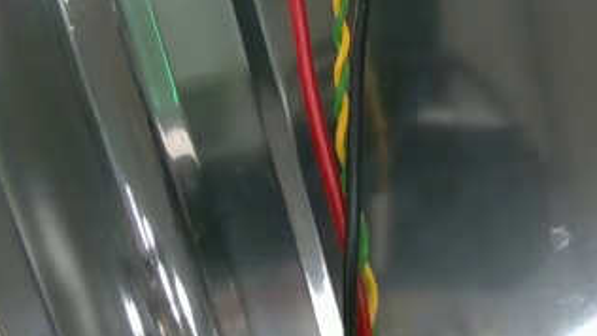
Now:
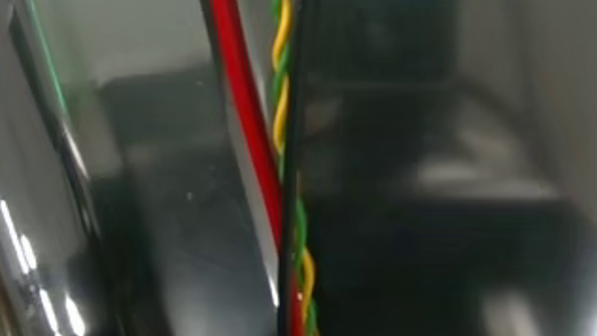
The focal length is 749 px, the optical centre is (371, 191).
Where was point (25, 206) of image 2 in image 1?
[130, 178]
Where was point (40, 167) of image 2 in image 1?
[139, 151]
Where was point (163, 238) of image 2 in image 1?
[223, 196]
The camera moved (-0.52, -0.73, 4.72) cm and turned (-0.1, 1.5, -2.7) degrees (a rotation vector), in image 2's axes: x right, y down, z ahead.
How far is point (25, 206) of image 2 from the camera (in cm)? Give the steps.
Match in image 1: (130, 178)
Lens distortion: small
With the camera's turn undone = (130, 178) rotated by (0.1, -1.5, 2.7) degrees = (109, 165)
Disparity in x = 109 - 25 = 84 px
Pixels from centre = 109 - 371 = -262 px
Depth = (focal length * move right - pixels from centre * move ahead) / disparity = (749 * (-0.52) - (-262) * 4.72) / 84 = (-389.48 - (-1236.64)) / 84 = 847.16 / 84 = 10.1 cm
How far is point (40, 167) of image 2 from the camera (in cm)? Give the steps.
Match in image 1: (139, 151)
Lens distortion: small
With the camera's turn undone = (139, 151) rotated by (0.1, -1.5, 2.7) degrees = (120, 138)
Disparity in x = 120 - 40 = 80 px
Pixels from centre = 120 - 371 = -251 px
Depth = (focal length * move right - pixels from centre * move ahead) / disparity = (749 * (-0.52) - (-251) * 4.72) / 80 = (-389.48 - (-1184.72)) / 80 = 795.24 / 80 = 9.9 cm
